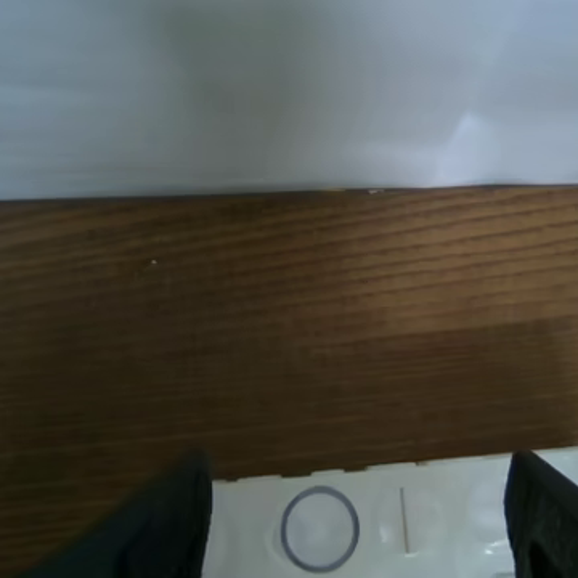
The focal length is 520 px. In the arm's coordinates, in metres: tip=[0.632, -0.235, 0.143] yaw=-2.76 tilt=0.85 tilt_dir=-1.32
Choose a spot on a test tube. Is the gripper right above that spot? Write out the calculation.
Test tube: at (320, 525)
Going straight down, the gripper lands at: (339, 486)
Error right in the picture ≈ -0.005 m
Error up in the picture ≈ -0.010 m
Picture right, in the arm's axes = (cos(yaw), sin(yaw)) = (cos(-2.76), sin(-2.76)) = (-0.928, -0.372)
Picture up, in the arm's axes = (-sin(yaw), cos(yaw)) = (0.372, -0.928)
Move = error right × picture right + error up × picture up = -0.005 × (-0.928, -0.372) + (-0.010) × (0.372, -0.928) = (0.001, 0.011) m
New position = tip + move = (0.632, -0.235) + (0.001, 0.011) = (0.633, -0.224) m
Distance to move = √(0.001² + 0.011²) = 0.011 m
Lined up (within 0.02 m)? 0.011 < 0.02, so yes
